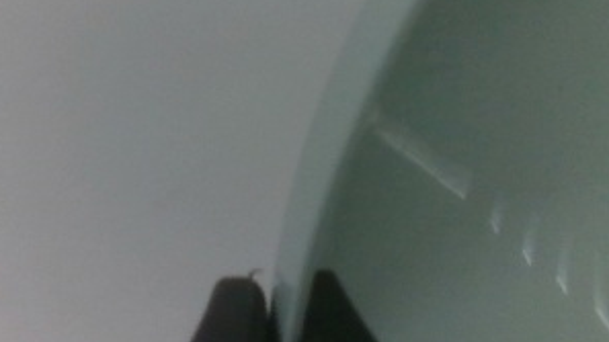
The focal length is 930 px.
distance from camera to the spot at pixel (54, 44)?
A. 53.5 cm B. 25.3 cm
B. 25.3 cm
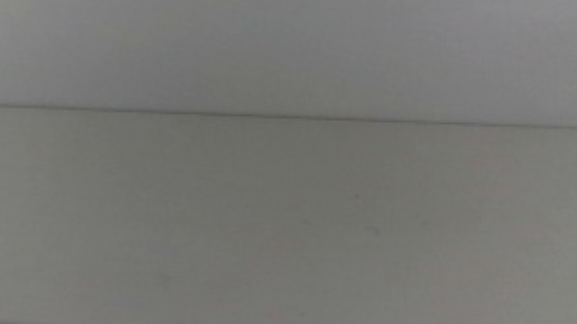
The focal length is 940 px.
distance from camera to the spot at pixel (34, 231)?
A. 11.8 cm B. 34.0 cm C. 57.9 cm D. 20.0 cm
C. 57.9 cm
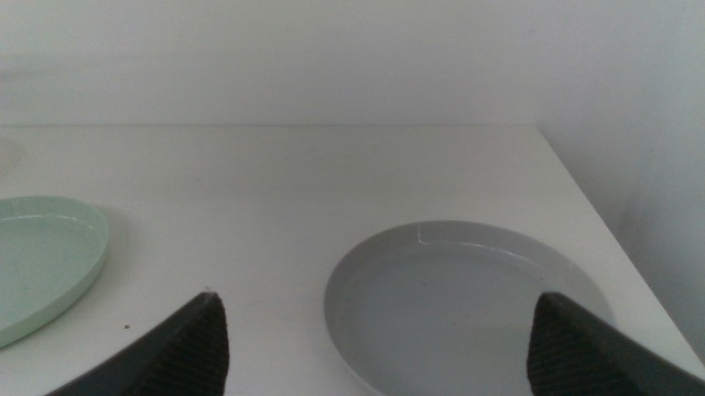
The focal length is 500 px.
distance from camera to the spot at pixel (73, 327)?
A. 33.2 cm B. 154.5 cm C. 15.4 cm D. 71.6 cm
A. 33.2 cm
